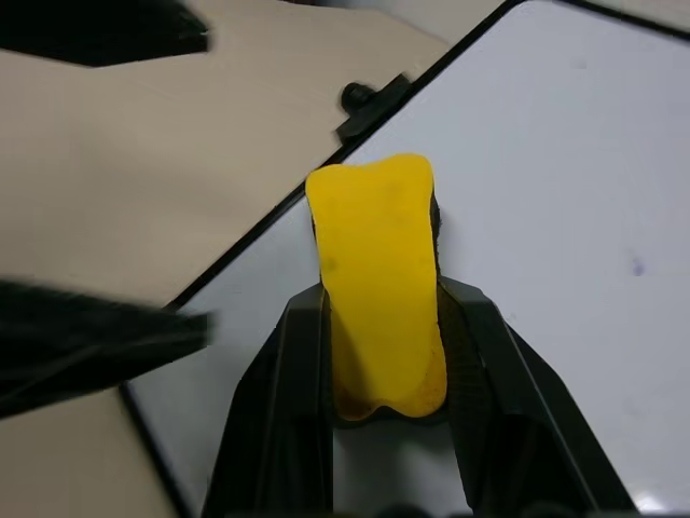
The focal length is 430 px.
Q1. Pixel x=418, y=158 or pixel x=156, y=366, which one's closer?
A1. Pixel x=156, y=366.

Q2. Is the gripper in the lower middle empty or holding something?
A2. It is holding something between its two dark fingers.

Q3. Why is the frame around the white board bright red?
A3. The frame around the white board is black, not red.

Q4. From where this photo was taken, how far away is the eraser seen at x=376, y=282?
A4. 0.099 metres.

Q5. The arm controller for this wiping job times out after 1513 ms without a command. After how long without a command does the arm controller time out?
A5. It times out after 1513 ms.

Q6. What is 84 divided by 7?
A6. 84 divided by 7 is 12.

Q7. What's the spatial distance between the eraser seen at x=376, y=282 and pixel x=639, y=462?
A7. 0.066 metres.

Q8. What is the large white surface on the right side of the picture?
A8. A whiteboard with a black edge

